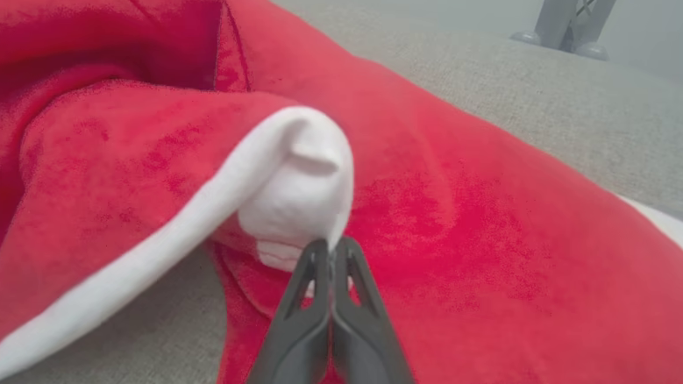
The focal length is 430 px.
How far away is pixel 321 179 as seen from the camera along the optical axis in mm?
99

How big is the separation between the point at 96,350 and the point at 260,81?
0.096 metres

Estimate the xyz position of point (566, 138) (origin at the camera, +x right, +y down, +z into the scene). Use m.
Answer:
(0.113, -0.027, 0.222)

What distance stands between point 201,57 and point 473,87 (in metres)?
0.172

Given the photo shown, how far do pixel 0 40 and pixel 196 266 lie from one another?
87 mm

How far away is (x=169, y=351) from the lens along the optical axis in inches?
5.20

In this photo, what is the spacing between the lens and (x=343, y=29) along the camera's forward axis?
0.296 meters

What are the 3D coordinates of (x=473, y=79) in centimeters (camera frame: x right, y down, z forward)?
(7.8, -6.7, 25.9)

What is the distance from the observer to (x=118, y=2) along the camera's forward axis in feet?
0.352

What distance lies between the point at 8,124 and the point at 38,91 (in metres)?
0.011

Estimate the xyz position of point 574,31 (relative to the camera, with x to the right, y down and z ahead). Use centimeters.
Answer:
(27.7, -19.1, 51.5)

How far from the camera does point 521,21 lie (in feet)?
1.735

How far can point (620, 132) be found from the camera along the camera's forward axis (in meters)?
0.231

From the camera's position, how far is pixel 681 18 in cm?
45.3

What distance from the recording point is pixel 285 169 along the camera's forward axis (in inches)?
3.97

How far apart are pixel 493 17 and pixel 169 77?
1.675 feet

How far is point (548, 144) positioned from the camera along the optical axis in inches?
8.52
